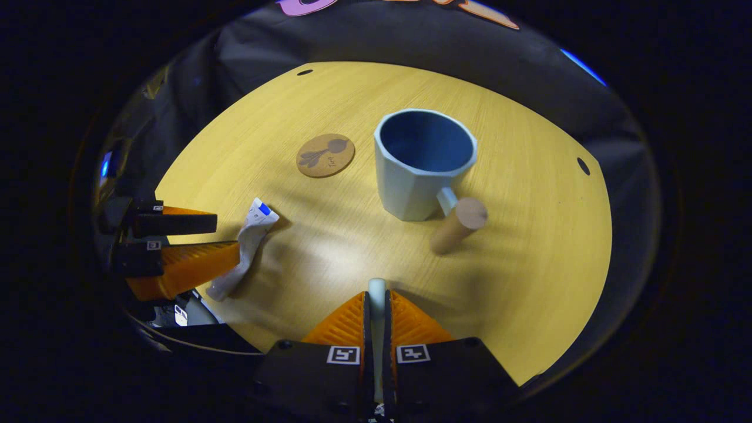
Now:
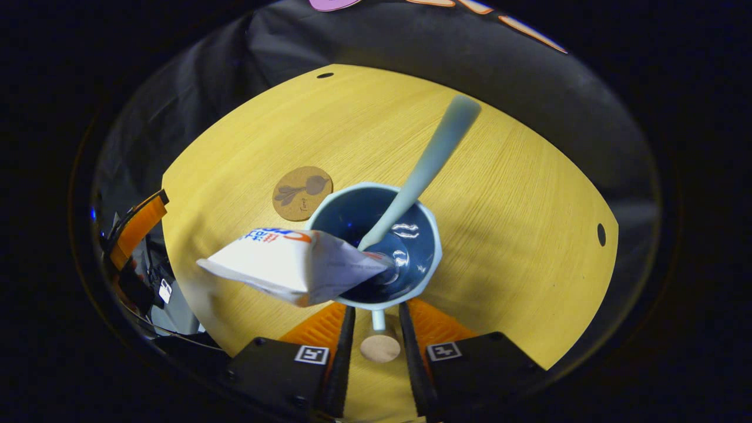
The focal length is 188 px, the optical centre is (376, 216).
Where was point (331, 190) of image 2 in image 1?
[353, 147]
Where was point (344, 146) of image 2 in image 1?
[352, 117]
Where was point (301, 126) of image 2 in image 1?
[303, 109]
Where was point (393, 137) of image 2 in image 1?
[391, 107]
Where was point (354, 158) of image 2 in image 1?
[365, 124]
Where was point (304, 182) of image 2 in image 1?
[325, 145]
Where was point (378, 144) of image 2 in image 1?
[381, 113]
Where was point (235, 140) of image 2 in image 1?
[233, 133]
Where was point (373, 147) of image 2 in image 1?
[378, 115]
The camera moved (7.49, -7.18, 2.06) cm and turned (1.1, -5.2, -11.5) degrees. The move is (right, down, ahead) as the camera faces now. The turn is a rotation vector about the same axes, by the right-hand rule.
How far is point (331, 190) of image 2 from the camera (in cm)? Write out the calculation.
Same point in image 1: (353, 147)
Lens distortion: too large to triangulate
Depth: about 24.6 cm
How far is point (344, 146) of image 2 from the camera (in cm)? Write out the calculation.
Same point in image 1: (352, 117)
Lens distortion: too large to triangulate
Depth: about 27.8 cm
